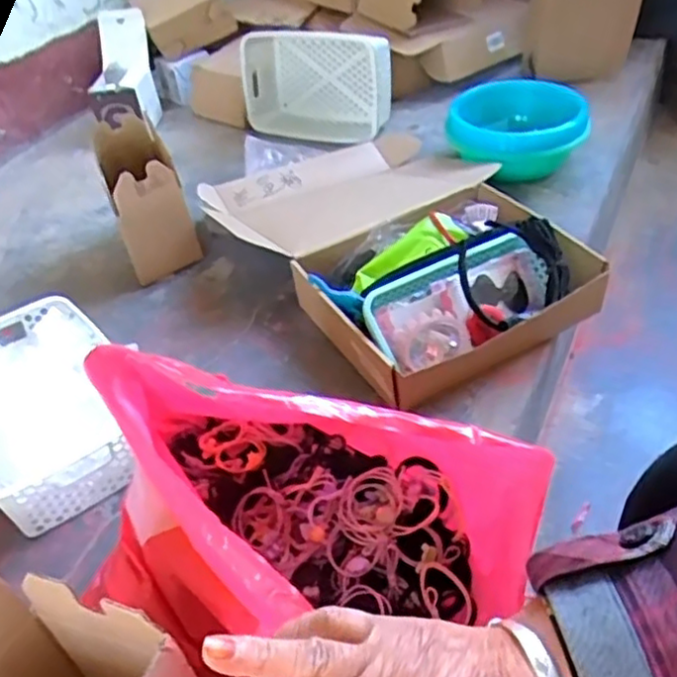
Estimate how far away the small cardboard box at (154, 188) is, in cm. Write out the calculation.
Endpoints: (119, 117), (171, 274)
Actual size ≈ 26.9 cm
Apparent size = sqrt((171 - 119)^2 + (274 - 117)^2) = 165 px
Focal length ≈ 690 px
Depth = focal length * actual size / apparent size = 690 * 26.9 / 165 = 112.5 cm
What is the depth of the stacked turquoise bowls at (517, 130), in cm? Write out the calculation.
Endpoints: (445, 128), (591, 128)
Actual size ≈ 25.5 cm
Apparent size = 591 - 445 = 146 px
Depth = focal length * actual size / apparent size = 690 * 25.5 / 146 = 120.5 cm
